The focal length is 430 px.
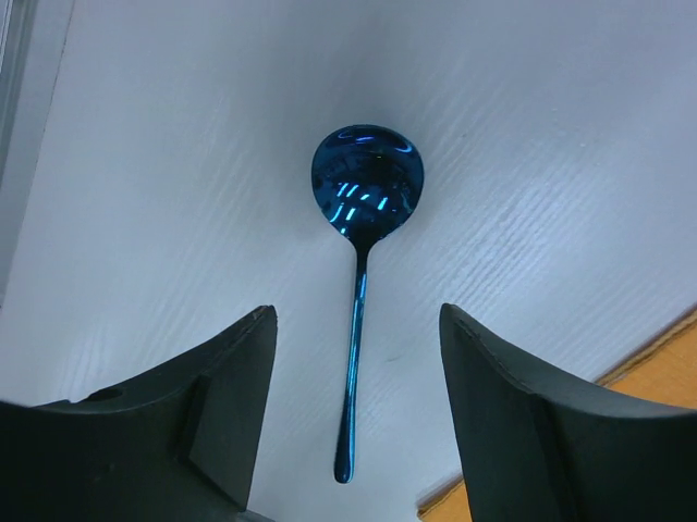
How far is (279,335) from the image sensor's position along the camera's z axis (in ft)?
0.66

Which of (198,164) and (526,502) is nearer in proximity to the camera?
(526,502)

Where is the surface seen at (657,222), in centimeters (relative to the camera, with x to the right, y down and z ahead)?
(11.5, -1.5, 16.0)

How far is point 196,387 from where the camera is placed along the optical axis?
0.08 m

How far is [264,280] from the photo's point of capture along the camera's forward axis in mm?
187

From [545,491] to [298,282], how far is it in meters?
0.14

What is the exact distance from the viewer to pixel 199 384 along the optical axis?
81 mm

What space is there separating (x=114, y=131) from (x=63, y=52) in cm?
2.9

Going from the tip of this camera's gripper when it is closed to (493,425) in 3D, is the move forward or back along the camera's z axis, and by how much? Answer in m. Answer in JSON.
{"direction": "back", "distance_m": 0.062}

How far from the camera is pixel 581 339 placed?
18.8 cm

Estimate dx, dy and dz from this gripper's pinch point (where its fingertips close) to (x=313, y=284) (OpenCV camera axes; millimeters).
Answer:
(-19, -9, 37)

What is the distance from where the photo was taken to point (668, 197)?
0.508 ft

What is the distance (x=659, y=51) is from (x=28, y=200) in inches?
9.50

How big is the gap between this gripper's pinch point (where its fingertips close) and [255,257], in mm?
58

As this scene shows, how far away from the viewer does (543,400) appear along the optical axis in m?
0.07

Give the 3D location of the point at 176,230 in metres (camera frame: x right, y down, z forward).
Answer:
(-0.075, -0.013, 0.178)

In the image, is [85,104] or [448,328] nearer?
[448,328]

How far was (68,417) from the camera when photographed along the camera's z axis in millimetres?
44

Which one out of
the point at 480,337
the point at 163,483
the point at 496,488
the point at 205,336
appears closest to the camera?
the point at 163,483

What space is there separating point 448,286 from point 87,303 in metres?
0.17

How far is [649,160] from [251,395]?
0.15 meters

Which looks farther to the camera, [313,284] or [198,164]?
[313,284]

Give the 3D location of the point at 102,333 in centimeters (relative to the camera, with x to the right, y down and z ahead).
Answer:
(-12.5, 3.6, 21.0)

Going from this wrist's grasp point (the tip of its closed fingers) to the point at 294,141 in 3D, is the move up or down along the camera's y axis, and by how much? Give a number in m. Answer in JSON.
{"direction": "up", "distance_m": 0.063}

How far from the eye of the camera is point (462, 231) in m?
0.17

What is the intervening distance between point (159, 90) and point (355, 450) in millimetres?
201

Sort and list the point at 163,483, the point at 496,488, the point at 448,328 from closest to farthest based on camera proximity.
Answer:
the point at 163,483, the point at 496,488, the point at 448,328
